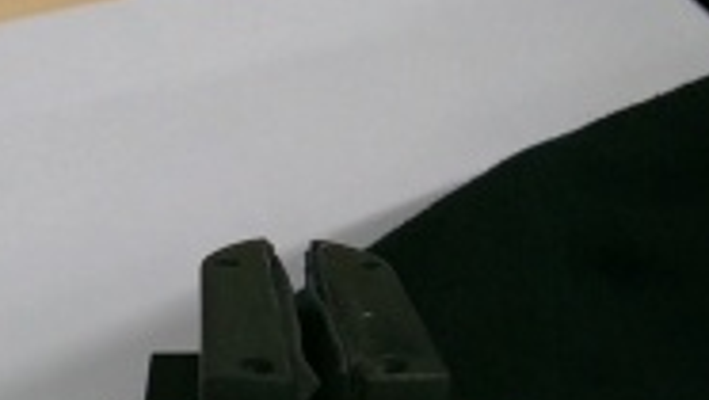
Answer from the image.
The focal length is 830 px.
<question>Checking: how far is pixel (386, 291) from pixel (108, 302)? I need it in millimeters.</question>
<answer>approx. 151 millimeters</answer>
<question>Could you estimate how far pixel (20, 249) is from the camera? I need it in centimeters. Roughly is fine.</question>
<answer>approx. 24 centimeters</answer>
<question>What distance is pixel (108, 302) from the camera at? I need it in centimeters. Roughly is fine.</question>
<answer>approx. 24 centimeters</answer>
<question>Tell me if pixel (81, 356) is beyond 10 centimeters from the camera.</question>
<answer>yes</answer>
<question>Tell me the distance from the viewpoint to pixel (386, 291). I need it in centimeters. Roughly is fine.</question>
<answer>approx. 11 centimeters</answer>
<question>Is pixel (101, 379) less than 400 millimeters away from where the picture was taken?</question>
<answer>yes</answer>
